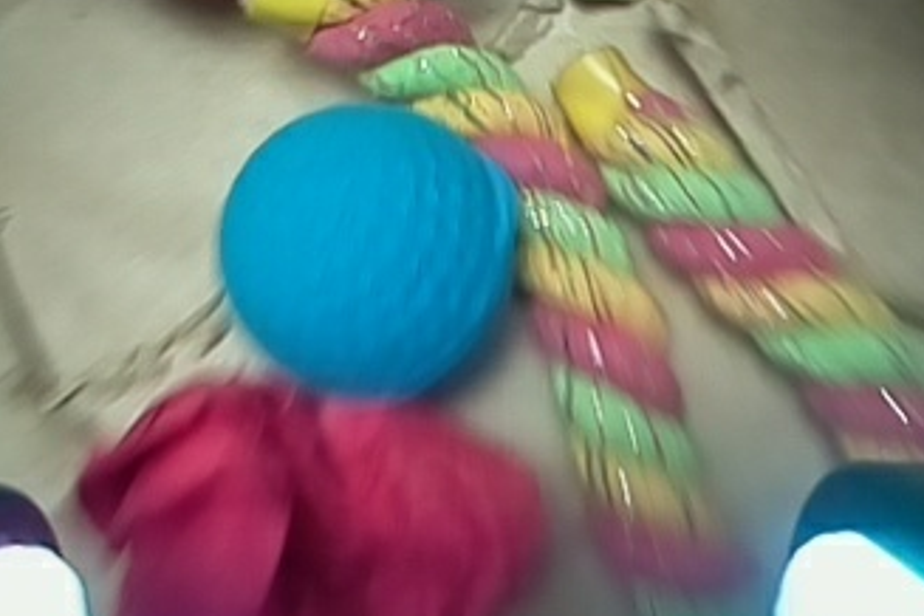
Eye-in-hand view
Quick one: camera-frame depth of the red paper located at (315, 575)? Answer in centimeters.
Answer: It's 10.9 centimeters away.
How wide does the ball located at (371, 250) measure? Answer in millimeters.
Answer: 41 millimeters or so.
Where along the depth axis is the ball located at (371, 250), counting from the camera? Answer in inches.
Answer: 4.7 inches or so.
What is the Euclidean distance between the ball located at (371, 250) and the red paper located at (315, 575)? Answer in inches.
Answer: The distance is about 1.6 inches.
